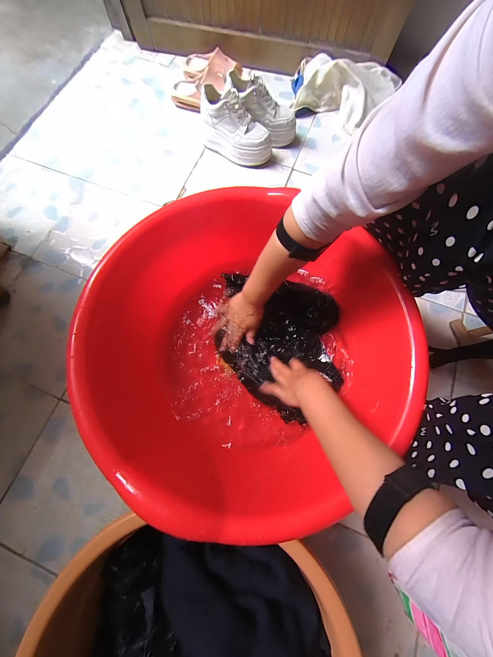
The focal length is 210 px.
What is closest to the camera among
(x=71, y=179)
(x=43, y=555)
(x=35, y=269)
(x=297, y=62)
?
(x=43, y=555)

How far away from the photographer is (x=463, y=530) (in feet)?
0.52

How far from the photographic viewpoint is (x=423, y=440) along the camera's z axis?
0.29 metres

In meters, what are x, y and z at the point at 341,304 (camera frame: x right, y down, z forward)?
(0.224, -0.056, 0.493)

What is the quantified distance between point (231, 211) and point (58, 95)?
3.136 ft

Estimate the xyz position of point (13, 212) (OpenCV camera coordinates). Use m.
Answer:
(-0.710, -0.353, 0.635)

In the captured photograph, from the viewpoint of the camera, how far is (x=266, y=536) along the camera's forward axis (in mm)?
276

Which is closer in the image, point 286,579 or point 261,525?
point 261,525

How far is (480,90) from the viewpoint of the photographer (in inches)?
5.17

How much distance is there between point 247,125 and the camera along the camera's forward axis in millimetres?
624

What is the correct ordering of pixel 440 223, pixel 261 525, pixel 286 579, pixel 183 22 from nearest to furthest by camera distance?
pixel 440 223, pixel 261 525, pixel 286 579, pixel 183 22

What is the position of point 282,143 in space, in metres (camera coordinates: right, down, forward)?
(0.123, -0.627, 0.709)

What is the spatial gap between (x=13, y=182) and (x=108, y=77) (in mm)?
535

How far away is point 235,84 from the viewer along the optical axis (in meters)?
0.61

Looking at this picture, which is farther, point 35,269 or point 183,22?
point 183,22

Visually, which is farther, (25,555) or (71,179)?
(71,179)

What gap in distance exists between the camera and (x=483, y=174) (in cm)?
16.6

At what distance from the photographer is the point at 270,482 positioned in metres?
0.35

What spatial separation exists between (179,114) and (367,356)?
3.437 ft

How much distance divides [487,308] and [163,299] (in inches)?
22.69

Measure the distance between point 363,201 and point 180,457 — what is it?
1.581ft

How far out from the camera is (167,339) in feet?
1.71

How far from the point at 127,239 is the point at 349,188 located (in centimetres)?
35.2
